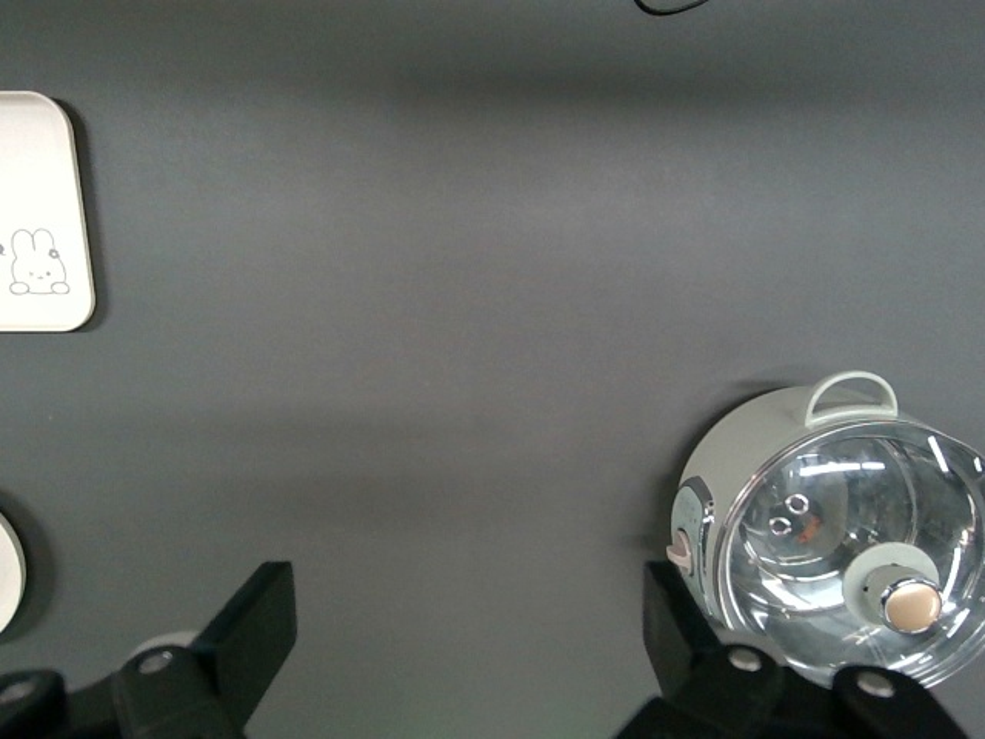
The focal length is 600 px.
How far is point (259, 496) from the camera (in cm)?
61.8
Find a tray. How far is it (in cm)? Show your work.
Position in the image: (45, 213)
Opposite edges: (48, 97), (48, 331)
Apparent size = 331 - 97 = 234 px
Real size ≈ 22.0 cm
Distance from the camera = focal length · real size / apparent size = 600 · 22.0 / 234 = 56.4 cm
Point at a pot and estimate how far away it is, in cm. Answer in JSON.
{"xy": [838, 531], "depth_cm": 55.8}
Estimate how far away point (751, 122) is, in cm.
53.7
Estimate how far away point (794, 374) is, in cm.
57.7
